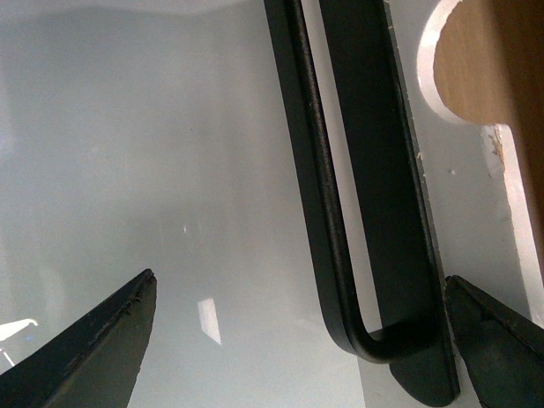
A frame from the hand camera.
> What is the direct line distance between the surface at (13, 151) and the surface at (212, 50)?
Roughly 156 mm.
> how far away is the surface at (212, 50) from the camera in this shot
It's about 278 mm away.
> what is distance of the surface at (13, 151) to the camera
About 216 mm from the camera.
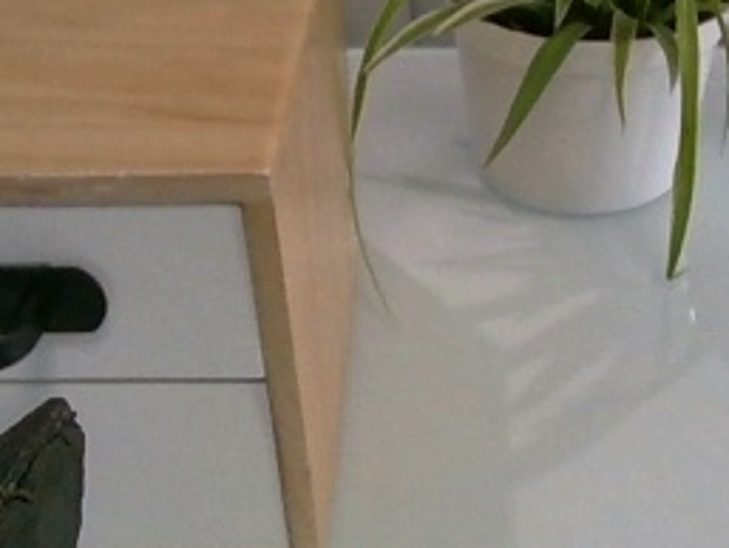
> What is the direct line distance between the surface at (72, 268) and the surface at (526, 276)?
Roughly 337 mm.
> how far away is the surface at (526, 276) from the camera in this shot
It's about 679 mm away.
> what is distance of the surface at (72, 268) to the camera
About 407 mm from the camera.
